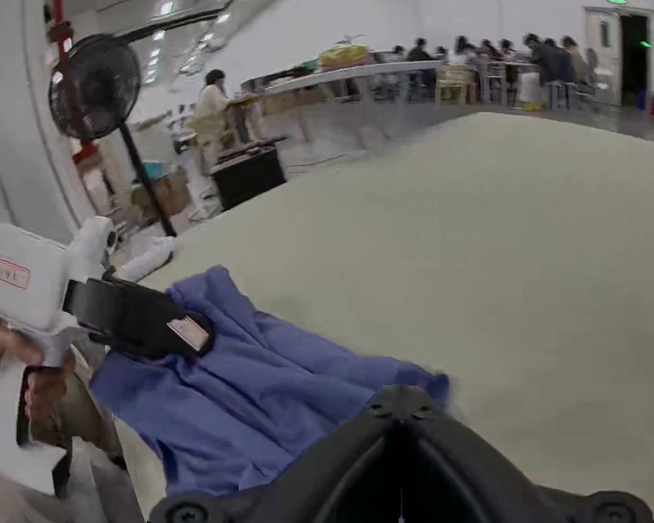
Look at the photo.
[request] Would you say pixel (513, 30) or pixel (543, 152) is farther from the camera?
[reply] pixel (513, 30)
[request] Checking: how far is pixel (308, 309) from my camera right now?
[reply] 35.7 cm
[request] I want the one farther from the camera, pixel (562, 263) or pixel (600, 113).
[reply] pixel (600, 113)
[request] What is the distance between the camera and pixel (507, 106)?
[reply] 399.3 cm
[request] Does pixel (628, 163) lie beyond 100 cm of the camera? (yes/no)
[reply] no
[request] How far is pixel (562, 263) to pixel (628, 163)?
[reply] 55.8 cm
